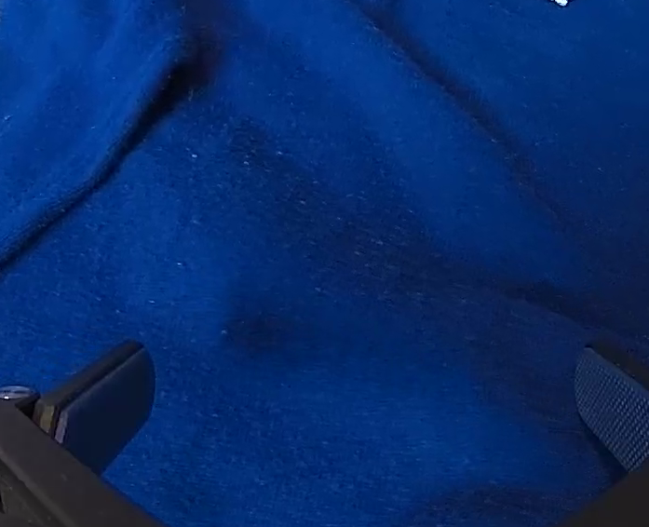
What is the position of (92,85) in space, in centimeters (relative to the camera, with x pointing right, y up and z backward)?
(-8.7, 6.4, -24.3)

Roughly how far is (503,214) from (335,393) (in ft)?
0.233

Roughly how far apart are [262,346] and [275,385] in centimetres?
1.2

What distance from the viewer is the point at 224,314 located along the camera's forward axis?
0.190 metres

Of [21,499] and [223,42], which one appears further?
[223,42]

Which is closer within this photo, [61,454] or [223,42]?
[61,454]

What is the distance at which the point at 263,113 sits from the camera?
0.771ft

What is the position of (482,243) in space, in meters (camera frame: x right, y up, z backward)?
(0.045, 0.005, -0.194)

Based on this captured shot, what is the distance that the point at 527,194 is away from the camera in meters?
0.199

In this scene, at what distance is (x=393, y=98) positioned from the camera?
8.81 inches

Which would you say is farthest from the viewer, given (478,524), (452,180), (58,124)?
(58,124)

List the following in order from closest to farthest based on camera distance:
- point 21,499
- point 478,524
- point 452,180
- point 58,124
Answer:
1. point 21,499
2. point 478,524
3. point 452,180
4. point 58,124

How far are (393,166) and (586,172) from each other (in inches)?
2.40

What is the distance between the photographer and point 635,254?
0.615 feet

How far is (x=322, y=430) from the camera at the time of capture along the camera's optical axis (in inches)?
6.70

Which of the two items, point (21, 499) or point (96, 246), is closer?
point (21, 499)

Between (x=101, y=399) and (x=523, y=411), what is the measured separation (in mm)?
101

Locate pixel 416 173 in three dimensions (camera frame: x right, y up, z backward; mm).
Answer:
(28, 27, -211)

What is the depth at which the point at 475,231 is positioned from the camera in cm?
19.6

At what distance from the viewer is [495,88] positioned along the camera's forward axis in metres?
0.230

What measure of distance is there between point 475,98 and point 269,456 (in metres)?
0.136

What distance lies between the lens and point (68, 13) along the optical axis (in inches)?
10.46
